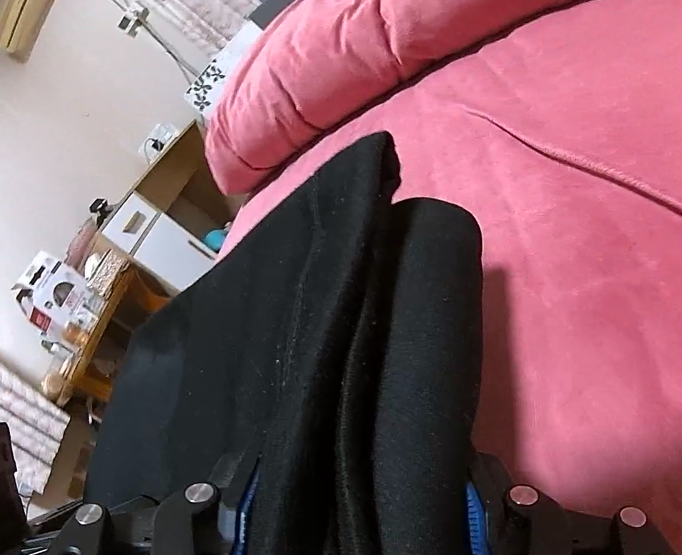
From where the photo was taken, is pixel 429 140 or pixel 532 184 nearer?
pixel 532 184

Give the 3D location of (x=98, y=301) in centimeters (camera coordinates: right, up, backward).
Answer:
(-88.2, -6.5, -120.0)

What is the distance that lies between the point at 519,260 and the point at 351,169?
0.320 ft

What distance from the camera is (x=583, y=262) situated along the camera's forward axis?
15.3cm

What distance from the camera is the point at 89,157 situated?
187.3 cm

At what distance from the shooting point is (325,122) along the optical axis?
566 millimetres

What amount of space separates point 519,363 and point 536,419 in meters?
0.027

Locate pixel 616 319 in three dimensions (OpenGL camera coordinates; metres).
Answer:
(0.111, -0.014, -0.126)

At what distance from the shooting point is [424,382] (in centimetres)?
10.0

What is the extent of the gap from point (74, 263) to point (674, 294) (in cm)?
181.8

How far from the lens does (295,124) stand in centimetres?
56.8

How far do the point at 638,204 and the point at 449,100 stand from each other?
10.40 inches

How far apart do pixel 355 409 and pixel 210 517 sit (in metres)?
0.046

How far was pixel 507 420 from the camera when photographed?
5.45 inches

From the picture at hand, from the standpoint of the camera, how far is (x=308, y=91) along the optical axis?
515mm

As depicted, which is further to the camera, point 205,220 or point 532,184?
point 205,220

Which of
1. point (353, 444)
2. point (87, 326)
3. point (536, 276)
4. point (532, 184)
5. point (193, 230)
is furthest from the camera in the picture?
point (193, 230)

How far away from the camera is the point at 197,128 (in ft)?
6.418

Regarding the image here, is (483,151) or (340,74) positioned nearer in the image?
(483,151)

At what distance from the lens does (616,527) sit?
0.055 meters

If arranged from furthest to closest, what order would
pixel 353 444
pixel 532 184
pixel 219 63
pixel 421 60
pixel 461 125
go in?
pixel 219 63, pixel 421 60, pixel 461 125, pixel 532 184, pixel 353 444

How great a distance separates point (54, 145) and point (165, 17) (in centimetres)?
97.6

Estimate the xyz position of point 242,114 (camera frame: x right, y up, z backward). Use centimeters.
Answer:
(-15.9, 26.5, -56.9)
